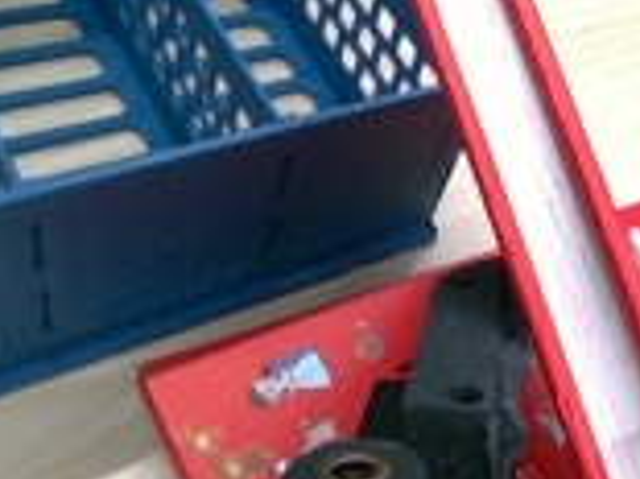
Q: Which of point (237, 6) and point (2, 175) is at the front, depth-wise? Reply in plain English.
A: That's point (2, 175).
Q: Point (68, 460) is how far from the camera? Roughly is fine. Reply in plain English.
A: 33 cm, roughly.
Q: From the camera, how far is point (286, 291)? Roughly is fine. Reply in plain English.
A: I'd estimate 38 cm.
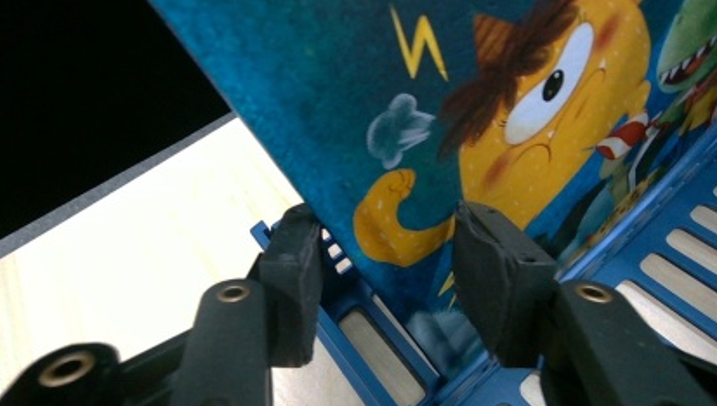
Q: Which of point (115, 216) and point (245, 257) is at the front, depth-wise? Reply in plain English.
A: That's point (245, 257).
Q: Point (608, 21) is how far from the camera? Roughly is fine. Reply in plain English.
A: 13 cm, roughly.
Q: From the camera, how far is point (519, 54)? Roughly is fine. Reply in plain English.
A: I'd estimate 11 cm.
